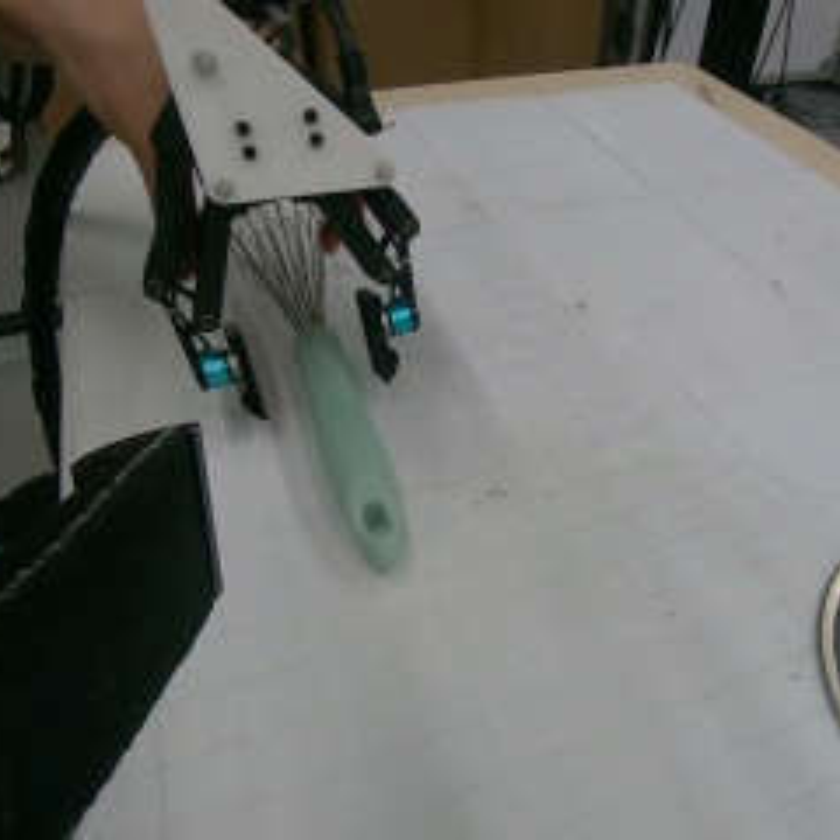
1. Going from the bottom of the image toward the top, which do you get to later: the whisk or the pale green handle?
The whisk.
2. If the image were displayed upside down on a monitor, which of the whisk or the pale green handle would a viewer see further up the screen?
The pale green handle.
